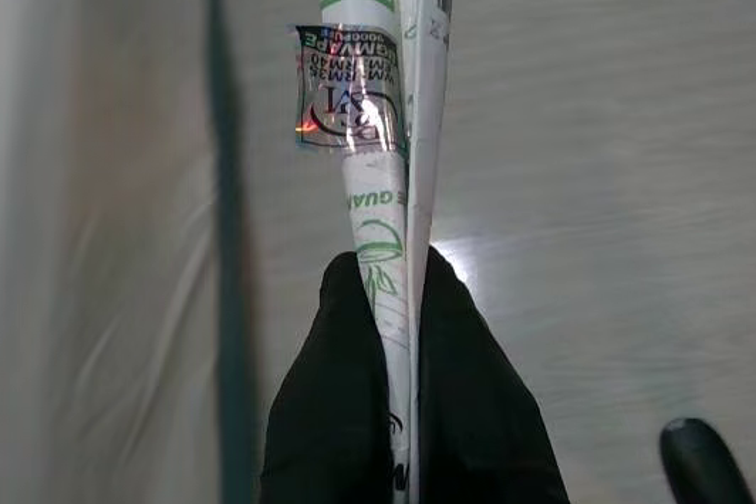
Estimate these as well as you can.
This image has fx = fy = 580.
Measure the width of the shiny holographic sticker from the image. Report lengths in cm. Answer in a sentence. The shiny holographic sticker has a width of 1.6 cm.
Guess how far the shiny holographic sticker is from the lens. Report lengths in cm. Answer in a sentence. The z-distance from the camera to the shiny holographic sticker is 9.2 cm.
